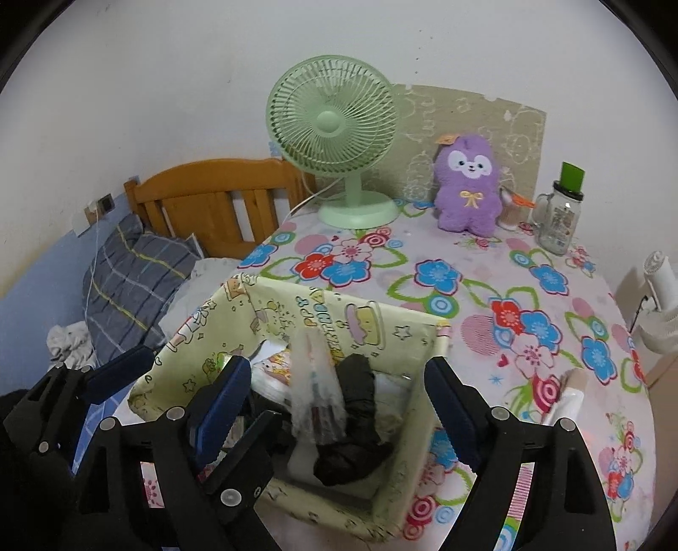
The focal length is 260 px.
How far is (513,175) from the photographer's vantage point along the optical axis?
456 millimetres

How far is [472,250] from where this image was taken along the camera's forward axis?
0.413m

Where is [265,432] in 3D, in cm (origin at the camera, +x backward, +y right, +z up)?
(-8.8, -2.8, -5.6)

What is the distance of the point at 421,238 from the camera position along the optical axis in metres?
0.448

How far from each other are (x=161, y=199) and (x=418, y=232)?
0.983 meters

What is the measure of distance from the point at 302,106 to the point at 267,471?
42.9 centimetres

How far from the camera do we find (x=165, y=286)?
706mm

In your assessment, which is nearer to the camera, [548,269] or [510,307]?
[510,307]

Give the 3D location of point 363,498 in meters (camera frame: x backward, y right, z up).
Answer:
(-0.155, 0.021, -0.162)

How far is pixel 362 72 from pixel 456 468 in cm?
48.8

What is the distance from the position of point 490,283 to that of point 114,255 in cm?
122.0

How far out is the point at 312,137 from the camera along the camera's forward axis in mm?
353

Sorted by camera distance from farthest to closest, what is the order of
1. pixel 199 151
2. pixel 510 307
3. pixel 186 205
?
pixel 186 205 > pixel 199 151 > pixel 510 307

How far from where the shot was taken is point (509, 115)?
1.224 ft

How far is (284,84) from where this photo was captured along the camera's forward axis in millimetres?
308

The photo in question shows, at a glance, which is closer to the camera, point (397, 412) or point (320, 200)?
point (397, 412)

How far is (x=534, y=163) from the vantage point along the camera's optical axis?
41.3 cm

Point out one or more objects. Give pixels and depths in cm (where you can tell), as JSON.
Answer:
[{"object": "pale yellow cartoon-print fabric box", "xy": [339, 315], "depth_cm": 20.9}, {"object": "green lid", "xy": [573, 177]}, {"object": "clear plastic packet", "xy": [313, 390]}, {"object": "green desk fan", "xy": [334, 123], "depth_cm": 32.8}, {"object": "dark rolled cloth", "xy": [356, 403], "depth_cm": 16.1}, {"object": "purple plush toy", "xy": [465, 186], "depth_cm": 41.8}]
